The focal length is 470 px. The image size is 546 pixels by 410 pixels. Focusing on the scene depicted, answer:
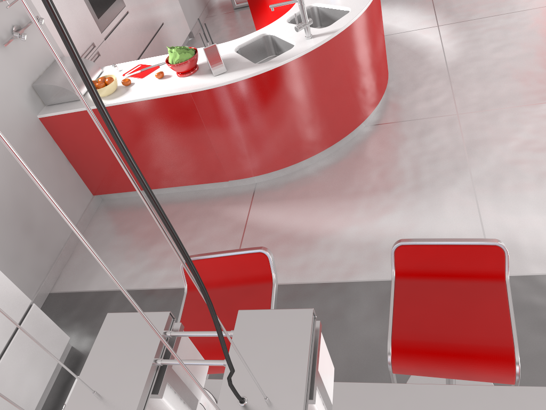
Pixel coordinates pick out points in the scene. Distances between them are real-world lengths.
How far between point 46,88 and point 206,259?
2179 mm

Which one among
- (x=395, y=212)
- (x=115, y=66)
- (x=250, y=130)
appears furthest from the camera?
(x=115, y=66)

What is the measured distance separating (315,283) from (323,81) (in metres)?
1.36

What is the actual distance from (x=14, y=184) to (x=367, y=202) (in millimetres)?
2340

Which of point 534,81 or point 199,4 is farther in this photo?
point 199,4

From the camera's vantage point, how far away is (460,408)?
1.15 m

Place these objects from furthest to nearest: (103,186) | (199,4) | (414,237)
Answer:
(199,4)
(103,186)
(414,237)

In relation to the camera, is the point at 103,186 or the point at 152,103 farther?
the point at 103,186

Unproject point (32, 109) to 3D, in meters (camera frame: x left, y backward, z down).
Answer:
(1.70, -3.33, -0.67)

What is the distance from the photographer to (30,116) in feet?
10.9

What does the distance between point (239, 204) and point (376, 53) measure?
153cm

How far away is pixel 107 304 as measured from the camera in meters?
3.10

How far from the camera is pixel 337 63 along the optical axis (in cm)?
319

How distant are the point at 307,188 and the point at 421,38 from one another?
2187 mm

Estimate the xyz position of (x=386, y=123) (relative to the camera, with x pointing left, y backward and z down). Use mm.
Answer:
(-887, -3701, -637)

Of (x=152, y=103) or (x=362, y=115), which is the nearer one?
(x=152, y=103)

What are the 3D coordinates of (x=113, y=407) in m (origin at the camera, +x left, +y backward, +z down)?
(0.19, -0.56, 0.24)

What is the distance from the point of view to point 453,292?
1668mm

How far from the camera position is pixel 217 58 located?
304cm

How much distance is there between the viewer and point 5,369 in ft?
7.83

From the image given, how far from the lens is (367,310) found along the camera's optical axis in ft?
8.40

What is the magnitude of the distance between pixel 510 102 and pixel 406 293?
244 cm

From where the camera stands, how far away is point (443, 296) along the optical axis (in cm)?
167
